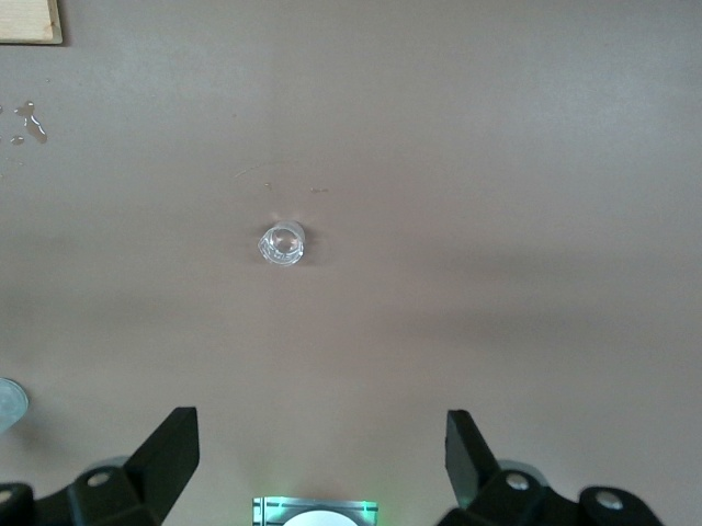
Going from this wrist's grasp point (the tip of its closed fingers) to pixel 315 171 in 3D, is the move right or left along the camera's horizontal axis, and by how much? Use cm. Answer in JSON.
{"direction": "left", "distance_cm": 3.7}

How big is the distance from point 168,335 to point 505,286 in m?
0.468

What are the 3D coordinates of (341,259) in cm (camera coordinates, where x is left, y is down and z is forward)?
(1.6, -0.8, 56.1)

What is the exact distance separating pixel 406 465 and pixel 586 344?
1.058 feet

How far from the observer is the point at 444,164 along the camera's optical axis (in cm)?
52.9

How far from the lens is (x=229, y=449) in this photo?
25.23 inches

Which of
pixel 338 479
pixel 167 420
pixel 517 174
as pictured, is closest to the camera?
pixel 167 420

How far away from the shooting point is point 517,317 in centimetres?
58.8

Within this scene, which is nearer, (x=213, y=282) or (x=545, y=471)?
(x=213, y=282)

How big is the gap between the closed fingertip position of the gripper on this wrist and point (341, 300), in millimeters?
413

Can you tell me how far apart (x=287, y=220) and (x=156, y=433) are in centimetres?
43.3

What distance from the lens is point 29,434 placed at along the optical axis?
62.7 centimetres

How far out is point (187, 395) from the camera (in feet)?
2.012

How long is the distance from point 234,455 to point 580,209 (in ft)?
1.989

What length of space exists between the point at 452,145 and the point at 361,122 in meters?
0.115

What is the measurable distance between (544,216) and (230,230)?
407 mm

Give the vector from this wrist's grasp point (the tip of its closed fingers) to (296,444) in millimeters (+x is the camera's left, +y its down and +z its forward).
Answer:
(76, 212, 476)

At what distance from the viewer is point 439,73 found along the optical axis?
0.500 m

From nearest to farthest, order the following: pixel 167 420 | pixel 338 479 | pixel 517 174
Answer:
pixel 167 420 → pixel 517 174 → pixel 338 479

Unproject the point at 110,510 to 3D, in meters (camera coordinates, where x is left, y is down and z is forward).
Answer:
(0.052, 0.053, 0.091)

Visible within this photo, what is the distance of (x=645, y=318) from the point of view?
0.592 m

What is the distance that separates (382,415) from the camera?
628 mm

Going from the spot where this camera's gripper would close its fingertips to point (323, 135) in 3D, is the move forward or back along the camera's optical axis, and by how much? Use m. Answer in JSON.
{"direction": "forward", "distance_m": 0.353}

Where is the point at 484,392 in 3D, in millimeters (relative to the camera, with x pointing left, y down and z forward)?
(-191, 188, 620)

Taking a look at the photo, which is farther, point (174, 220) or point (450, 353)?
point (450, 353)

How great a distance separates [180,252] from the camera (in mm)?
555

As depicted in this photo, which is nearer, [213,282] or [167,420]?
[167,420]
